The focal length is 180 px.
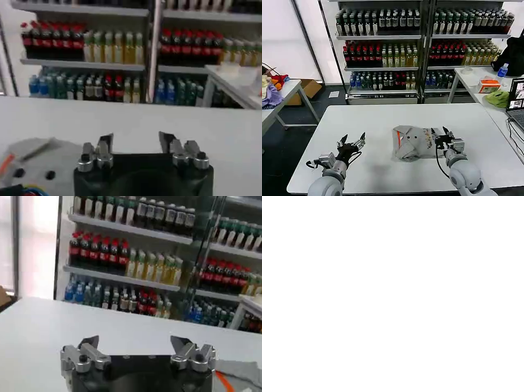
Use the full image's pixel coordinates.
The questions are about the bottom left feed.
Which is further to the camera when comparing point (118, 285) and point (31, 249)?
point (31, 249)

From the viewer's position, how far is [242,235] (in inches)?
52.31

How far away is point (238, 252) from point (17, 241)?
2.026 metres

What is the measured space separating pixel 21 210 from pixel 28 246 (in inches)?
13.31

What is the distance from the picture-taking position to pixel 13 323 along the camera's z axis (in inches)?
16.53

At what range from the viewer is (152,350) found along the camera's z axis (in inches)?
17.15

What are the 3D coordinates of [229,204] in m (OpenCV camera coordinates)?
(0.759, -0.696, 1.386)

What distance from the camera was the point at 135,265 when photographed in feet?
4.341

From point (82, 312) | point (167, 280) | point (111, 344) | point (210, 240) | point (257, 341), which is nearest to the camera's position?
point (111, 344)

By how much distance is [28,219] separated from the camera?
1715mm

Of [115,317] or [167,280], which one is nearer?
[115,317]

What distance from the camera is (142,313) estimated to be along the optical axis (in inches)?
56.14

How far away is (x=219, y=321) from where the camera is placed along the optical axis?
1498 millimetres

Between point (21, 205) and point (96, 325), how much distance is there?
5.899 ft

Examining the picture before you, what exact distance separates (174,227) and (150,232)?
20.2 cm

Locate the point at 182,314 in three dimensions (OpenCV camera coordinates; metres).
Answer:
(0.384, 0.155, 1.333)

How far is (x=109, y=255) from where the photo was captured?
1.283 meters
